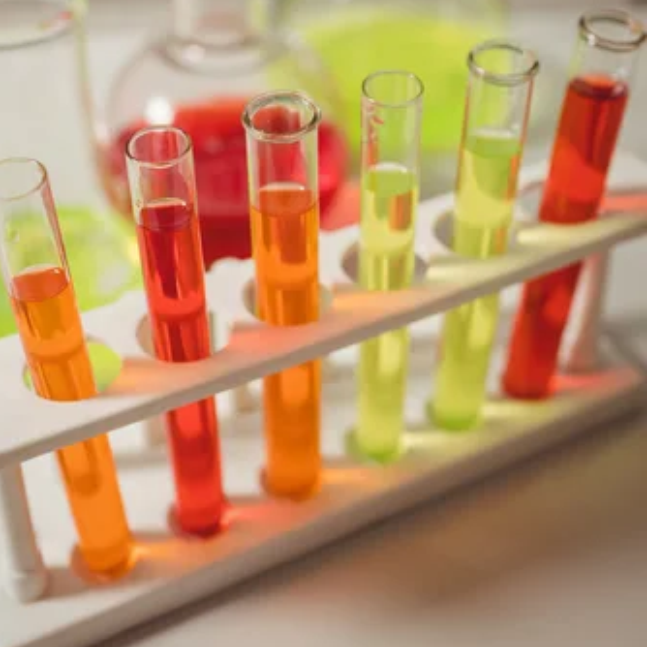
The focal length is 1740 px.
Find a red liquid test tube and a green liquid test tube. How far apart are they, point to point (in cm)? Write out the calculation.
Red liquid test tube: at (177, 310), depth ≈ 50.8 cm
Green liquid test tube: at (481, 219), depth ≈ 54.2 cm
Difference in the image plane ≈ 9.6 cm
Depth difference = 54.2 - 50.8 = 3.4 cm
Distance = √(difference in the image plane² + depth difference²) = √(9.6² + 3.4²) = 10.2 cm
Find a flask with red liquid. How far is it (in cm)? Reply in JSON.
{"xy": [217, 31], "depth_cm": 65.8}
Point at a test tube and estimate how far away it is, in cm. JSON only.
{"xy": [57, 349], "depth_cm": 50.0}
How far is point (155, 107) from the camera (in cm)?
64.5
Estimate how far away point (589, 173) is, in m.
0.55
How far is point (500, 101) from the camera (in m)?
0.52
